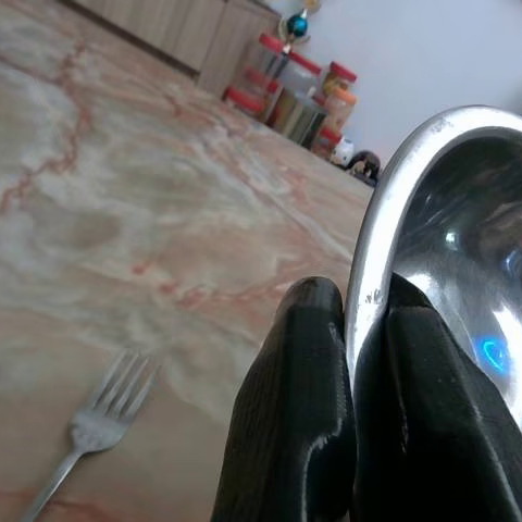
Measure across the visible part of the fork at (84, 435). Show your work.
Actual size ~ 1.9 cm
Endpoints: (69, 425), (105, 449)
Apparent size = sqrt((105 - 69)**2 + (449 - 425)**2) = 43 px
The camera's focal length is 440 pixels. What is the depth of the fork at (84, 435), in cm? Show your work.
Depth = focal length * actual size / apparent size = 440 * 1.9 / 43 = 19.4 cm
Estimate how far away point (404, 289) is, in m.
0.09
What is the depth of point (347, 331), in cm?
7.5
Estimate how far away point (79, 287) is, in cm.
25.8
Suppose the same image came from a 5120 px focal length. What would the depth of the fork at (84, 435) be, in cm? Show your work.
Depth = focal length * actual size / apparent size = 5120 * 1.9 / 43 = 226.2 cm
